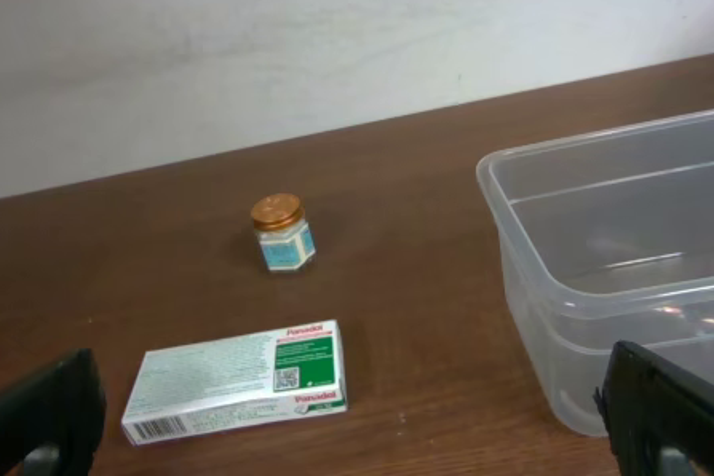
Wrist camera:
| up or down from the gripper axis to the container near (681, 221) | Down |
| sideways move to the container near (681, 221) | Right: 20.4 cm |
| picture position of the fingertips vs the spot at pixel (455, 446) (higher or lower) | Higher |
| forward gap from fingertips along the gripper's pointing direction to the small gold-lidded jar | 27.1 cm |
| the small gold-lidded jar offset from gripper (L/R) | Left: 5.8 cm |
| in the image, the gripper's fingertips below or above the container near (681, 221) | Below |
